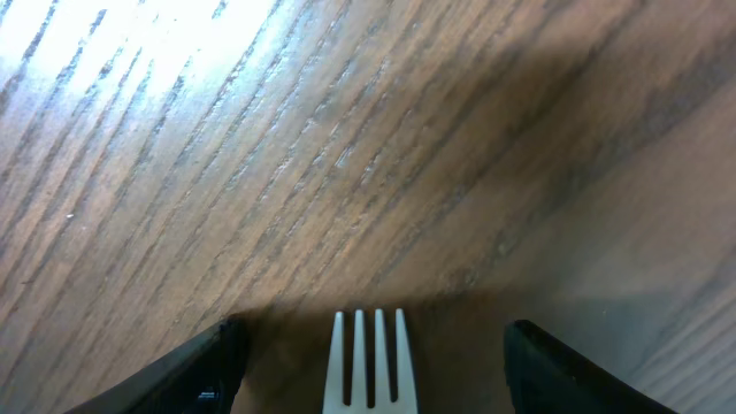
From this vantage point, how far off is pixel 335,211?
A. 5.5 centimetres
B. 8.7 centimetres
B.
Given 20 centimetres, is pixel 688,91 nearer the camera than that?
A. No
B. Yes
B.
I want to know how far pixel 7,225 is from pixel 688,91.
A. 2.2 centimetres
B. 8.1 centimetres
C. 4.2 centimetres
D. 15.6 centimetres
D.
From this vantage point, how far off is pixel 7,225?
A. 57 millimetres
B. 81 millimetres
B.
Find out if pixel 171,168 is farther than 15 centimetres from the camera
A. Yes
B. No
B.
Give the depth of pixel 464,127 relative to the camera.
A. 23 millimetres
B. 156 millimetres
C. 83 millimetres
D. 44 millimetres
C.
